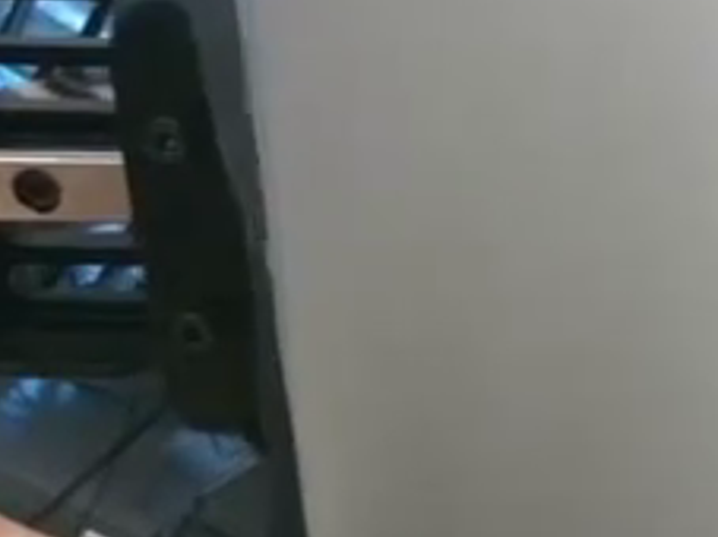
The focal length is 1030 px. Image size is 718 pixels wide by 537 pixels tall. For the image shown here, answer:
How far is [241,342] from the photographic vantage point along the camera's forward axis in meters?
0.138

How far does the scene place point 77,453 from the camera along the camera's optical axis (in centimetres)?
213.1

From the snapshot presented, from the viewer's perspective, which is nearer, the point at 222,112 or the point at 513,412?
the point at 513,412

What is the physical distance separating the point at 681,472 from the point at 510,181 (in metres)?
0.019

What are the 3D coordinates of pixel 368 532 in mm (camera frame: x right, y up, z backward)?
(1, -17, -65)

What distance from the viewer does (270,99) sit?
0.213 ft

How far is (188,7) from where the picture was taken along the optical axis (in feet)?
0.407

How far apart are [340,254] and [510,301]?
0.44 inches

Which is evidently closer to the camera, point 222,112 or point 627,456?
point 627,456

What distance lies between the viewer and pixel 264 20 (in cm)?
6.4

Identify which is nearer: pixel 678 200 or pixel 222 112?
pixel 678 200

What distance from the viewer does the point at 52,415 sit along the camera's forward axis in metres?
2.231

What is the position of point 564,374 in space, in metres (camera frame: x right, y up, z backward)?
(0.012, -0.006, -0.056)

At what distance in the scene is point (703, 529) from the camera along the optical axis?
5.6cm

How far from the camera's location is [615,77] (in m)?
0.053

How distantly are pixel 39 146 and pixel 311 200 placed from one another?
0.312ft

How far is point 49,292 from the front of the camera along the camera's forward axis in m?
0.163

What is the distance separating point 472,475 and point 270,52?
0.091 feet

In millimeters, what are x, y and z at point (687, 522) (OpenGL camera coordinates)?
(19, -15, -56)

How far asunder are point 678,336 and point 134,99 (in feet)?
0.293
